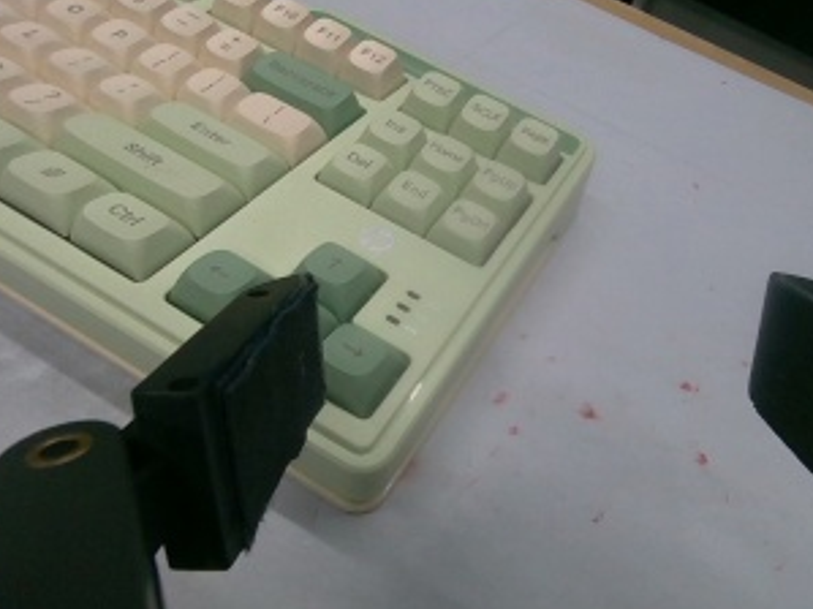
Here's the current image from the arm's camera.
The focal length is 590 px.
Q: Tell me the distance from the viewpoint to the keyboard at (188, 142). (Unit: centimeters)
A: ~16.6 cm.
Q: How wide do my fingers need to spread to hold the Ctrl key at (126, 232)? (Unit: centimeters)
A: ~2.3 cm.
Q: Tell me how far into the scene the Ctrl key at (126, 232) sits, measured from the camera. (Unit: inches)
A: ~5.6 in.
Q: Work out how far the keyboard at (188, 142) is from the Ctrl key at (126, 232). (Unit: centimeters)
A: ~3.7 cm.
